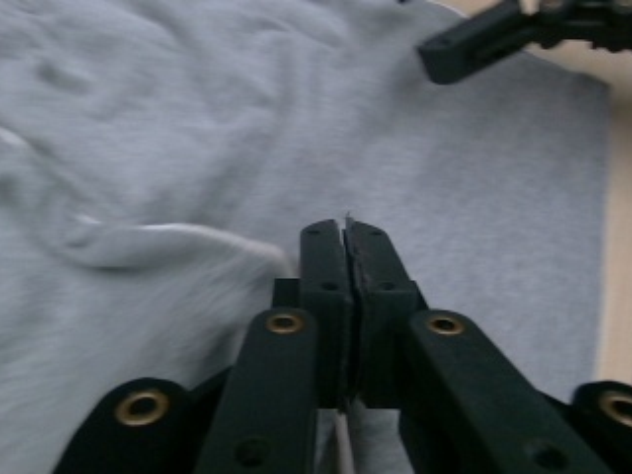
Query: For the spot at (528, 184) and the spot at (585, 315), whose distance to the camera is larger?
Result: The spot at (528, 184)
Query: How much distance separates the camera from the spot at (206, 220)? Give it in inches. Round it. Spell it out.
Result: Seven inches
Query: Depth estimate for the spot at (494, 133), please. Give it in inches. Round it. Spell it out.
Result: Nine inches
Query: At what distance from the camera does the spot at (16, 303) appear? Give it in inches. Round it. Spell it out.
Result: Six inches
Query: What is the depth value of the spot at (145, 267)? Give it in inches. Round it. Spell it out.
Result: Six inches
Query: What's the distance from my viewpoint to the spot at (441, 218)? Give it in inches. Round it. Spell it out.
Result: Eight inches
